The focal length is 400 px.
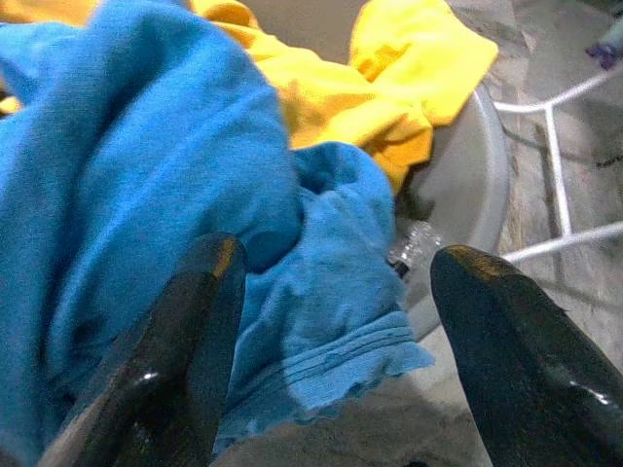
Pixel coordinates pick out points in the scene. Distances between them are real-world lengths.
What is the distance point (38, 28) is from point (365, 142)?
7.00 inches

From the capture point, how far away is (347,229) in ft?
0.472

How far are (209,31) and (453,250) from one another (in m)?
0.109

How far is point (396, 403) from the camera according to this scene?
77.2 cm

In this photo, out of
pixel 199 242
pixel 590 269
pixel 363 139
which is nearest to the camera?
pixel 199 242

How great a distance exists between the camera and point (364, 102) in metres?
0.266

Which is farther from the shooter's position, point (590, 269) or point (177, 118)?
point (590, 269)

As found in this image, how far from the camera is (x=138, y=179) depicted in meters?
0.113

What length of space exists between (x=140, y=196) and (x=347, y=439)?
743mm

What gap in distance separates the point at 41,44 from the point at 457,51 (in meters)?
0.258

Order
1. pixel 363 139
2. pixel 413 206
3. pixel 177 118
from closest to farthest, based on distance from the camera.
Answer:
1. pixel 177 118
2. pixel 363 139
3. pixel 413 206

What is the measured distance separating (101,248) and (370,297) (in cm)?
8.4

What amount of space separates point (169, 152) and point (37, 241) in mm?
42

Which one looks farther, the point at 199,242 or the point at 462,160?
the point at 462,160

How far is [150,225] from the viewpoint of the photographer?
11.2cm

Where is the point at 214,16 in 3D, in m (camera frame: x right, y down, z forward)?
(-0.061, -0.136, 0.243)

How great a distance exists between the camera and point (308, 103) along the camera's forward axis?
0.242m

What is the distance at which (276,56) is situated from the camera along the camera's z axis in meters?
0.257

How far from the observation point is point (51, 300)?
104 millimetres

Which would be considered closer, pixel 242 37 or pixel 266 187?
pixel 266 187

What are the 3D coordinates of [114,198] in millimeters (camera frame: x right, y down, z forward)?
(-56, -10, 111)

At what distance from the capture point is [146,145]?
0.116 meters

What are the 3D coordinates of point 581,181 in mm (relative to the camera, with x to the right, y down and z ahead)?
(763, -151, 1100)
